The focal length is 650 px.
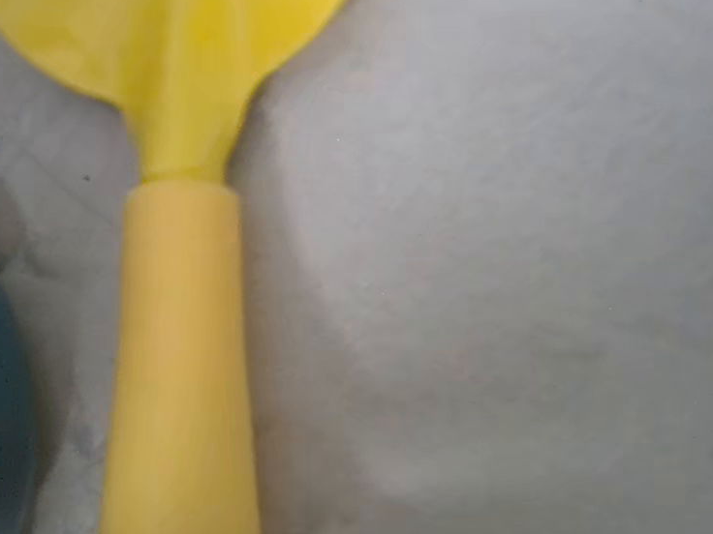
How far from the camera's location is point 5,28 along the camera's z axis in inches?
3.75

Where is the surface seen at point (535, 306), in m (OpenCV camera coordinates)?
(0.023, 0.005, 0.100)

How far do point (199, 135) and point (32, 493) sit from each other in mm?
66

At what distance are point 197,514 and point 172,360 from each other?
0.73 inches

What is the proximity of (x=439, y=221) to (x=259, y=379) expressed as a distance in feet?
0.12

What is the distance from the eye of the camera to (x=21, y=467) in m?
0.10

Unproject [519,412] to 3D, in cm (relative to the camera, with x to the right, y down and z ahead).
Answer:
(2.1, 1.9, 10.0)

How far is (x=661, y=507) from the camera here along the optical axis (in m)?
0.10

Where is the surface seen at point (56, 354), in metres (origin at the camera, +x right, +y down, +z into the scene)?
(-0.053, 0.015, 0.107)

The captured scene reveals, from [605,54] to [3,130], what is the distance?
0.10m

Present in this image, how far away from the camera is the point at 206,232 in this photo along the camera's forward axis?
89mm

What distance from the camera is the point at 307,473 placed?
10.3 centimetres

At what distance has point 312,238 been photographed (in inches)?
4.04

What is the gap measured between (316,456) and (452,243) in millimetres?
36

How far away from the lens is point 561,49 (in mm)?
99

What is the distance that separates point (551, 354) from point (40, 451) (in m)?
0.08

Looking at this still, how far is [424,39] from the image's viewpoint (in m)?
0.10

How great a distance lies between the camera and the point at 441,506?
0.10 meters
